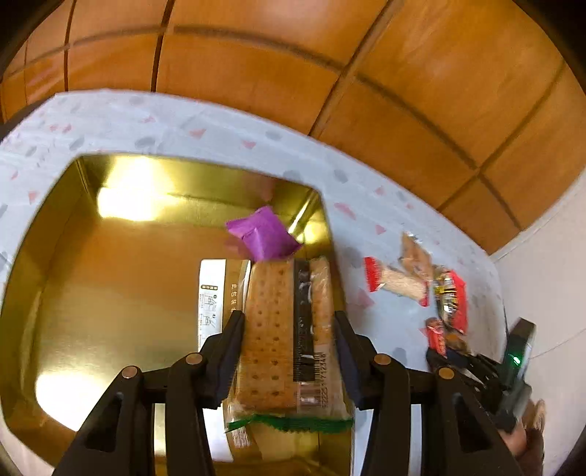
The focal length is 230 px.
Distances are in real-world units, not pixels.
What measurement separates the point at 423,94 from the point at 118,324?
54.8cm

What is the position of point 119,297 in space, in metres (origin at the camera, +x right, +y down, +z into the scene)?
(-0.145, 0.036, 0.151)

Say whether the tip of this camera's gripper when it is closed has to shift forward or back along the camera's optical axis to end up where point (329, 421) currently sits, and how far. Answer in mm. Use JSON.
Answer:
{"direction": "back", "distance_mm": 47}

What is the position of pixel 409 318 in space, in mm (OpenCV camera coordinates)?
(166, 86, 268)

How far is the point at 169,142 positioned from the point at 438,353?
0.475 m

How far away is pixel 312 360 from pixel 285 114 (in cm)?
42.9

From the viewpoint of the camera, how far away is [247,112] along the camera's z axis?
1.252ft

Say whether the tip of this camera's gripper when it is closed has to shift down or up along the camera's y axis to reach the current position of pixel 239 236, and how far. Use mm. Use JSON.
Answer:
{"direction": "up", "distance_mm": 52}

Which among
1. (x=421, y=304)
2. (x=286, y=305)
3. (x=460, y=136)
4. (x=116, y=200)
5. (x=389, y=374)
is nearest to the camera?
(x=389, y=374)

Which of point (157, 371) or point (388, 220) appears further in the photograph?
point (388, 220)

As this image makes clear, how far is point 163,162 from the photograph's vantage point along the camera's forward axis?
0.176 metres

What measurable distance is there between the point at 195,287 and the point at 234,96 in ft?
1.245

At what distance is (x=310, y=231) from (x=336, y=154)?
24.4cm

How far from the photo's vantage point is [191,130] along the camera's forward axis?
0.283m

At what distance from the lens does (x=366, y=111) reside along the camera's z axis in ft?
1.138

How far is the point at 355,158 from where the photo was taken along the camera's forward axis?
43.9 cm

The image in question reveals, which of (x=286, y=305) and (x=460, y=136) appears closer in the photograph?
(x=286, y=305)

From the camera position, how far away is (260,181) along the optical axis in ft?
0.697

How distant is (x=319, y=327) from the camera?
0.359ft

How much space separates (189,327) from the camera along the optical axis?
167mm

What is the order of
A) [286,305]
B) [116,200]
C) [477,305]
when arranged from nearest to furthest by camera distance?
[286,305], [116,200], [477,305]

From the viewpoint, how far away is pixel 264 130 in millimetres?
348

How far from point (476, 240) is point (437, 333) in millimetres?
523

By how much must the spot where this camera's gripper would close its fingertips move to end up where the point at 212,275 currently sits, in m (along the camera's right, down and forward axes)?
(-0.065, -0.017, 0.058)

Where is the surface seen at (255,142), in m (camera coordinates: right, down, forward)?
(-0.051, -0.176, 0.319)

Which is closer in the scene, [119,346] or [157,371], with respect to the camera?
[157,371]

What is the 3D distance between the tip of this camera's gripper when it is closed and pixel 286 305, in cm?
1.6
